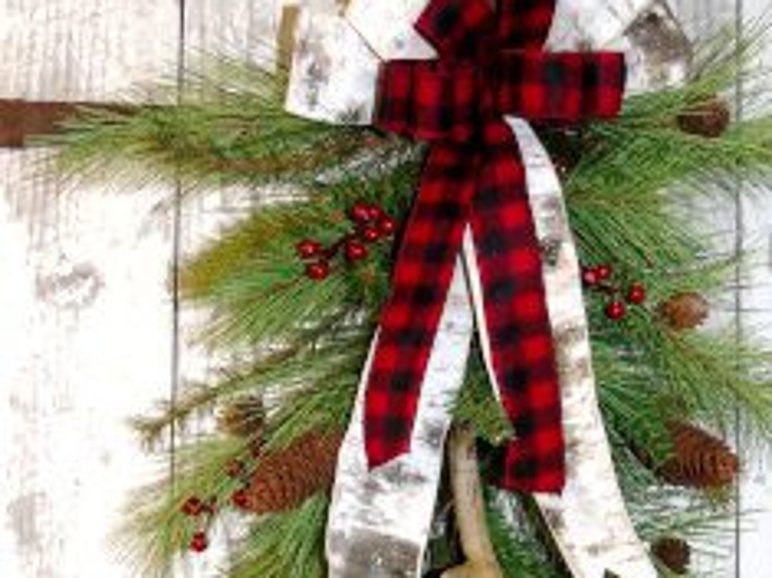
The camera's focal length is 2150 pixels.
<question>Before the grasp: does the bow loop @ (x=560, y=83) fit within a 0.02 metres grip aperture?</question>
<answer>No.</answer>
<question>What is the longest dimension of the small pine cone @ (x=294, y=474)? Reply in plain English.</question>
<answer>About 0.07 metres.</answer>
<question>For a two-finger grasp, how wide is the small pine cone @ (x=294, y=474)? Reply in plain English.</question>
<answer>About 0.03 metres across.</answer>
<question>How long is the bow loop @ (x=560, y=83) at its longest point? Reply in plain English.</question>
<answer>I make the bow loop @ (x=560, y=83) about 0.07 metres.</answer>
